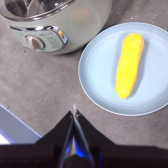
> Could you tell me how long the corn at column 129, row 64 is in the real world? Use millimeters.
131
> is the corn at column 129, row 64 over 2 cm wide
Yes.
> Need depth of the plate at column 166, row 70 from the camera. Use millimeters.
305
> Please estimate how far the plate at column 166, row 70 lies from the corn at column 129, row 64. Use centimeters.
7.4
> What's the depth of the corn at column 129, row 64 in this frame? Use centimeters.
29.7
